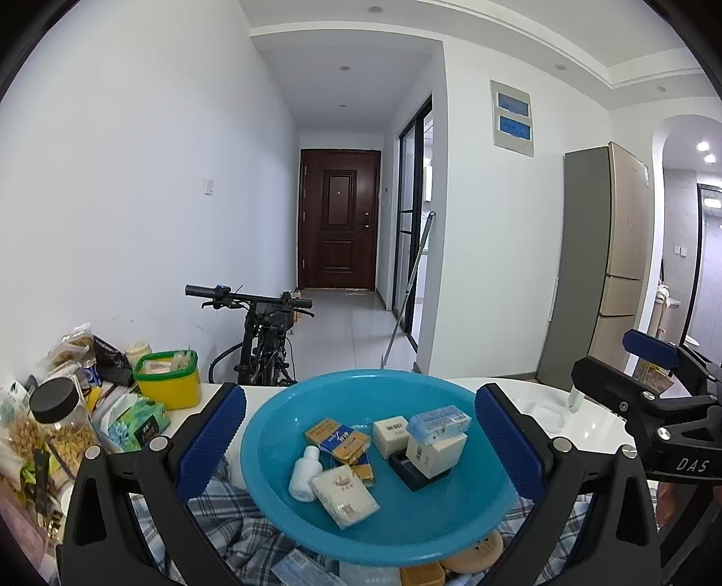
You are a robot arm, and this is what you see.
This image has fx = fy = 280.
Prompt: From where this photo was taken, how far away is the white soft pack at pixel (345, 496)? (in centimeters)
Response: 27.0 cm

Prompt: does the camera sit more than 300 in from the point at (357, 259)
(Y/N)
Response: N

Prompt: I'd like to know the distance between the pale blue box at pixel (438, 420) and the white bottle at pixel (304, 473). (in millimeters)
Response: 184 mm

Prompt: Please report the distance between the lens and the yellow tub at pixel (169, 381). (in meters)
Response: 0.407 m

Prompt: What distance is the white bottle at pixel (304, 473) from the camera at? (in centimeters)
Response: 29.7 cm

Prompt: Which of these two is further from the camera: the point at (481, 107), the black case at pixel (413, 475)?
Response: the point at (481, 107)

